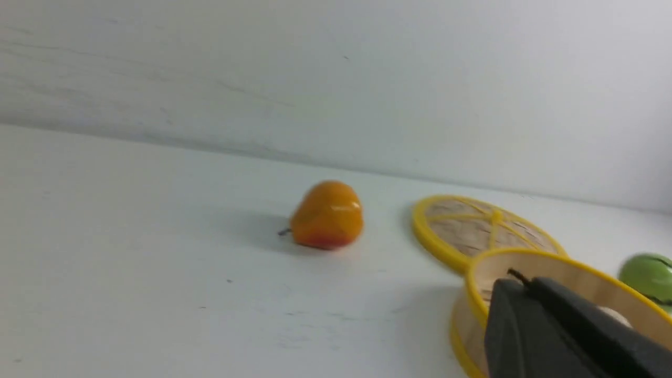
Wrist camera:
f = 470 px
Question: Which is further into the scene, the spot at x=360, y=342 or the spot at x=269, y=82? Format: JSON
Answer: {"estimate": "spot at x=269, y=82"}

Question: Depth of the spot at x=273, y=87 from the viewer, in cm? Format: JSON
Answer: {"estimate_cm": 70.6}

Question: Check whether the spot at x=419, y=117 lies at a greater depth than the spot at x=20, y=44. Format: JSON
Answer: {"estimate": true}

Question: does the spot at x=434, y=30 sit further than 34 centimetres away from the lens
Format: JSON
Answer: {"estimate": true}

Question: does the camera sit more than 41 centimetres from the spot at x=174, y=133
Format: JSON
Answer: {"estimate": true}

